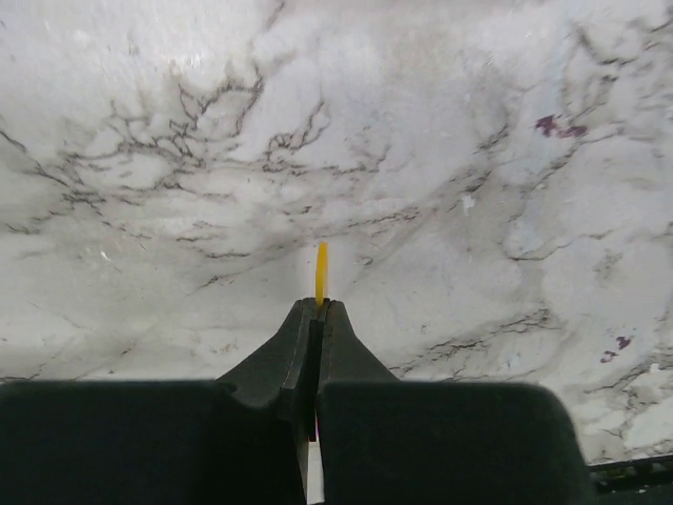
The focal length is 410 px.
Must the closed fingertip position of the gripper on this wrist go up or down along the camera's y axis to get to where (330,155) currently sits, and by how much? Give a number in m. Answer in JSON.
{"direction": "up", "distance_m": 0.060}

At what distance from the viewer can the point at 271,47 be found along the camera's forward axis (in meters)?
0.149

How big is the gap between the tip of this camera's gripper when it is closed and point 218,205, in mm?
61

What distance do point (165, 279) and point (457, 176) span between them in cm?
13.3

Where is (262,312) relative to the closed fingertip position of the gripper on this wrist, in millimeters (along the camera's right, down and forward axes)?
(-29, 6, 38)

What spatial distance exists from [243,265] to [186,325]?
1.52 inches

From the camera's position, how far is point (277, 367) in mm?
84

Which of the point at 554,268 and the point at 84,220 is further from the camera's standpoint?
the point at 554,268

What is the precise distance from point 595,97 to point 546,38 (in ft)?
0.116

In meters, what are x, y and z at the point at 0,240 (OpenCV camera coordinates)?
(-0.132, -0.007, 0.158)

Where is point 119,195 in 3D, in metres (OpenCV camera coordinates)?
(-0.086, -0.024, 0.159)

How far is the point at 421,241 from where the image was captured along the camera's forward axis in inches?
7.34

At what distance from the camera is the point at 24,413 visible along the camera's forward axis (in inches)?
1.24

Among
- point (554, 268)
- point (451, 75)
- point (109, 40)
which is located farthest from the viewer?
point (554, 268)

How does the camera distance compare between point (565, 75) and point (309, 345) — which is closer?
point (309, 345)

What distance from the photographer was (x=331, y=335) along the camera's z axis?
105 mm

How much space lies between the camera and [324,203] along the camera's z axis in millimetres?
173

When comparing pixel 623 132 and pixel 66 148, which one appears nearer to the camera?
pixel 66 148

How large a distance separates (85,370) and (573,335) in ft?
0.800

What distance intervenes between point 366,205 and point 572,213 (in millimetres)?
100

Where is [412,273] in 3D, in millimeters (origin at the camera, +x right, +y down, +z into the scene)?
(34, 7, 192)

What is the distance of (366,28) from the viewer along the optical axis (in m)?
0.152

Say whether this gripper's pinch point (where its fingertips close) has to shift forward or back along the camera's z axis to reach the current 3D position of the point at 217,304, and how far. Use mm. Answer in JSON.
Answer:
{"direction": "forward", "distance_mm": 33}

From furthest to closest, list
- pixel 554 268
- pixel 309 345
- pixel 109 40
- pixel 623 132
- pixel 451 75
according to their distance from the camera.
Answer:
pixel 554 268, pixel 623 132, pixel 451 75, pixel 109 40, pixel 309 345

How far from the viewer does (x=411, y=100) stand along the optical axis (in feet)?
0.537

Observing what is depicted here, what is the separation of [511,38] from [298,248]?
4.75 inches

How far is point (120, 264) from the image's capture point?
0.169 metres
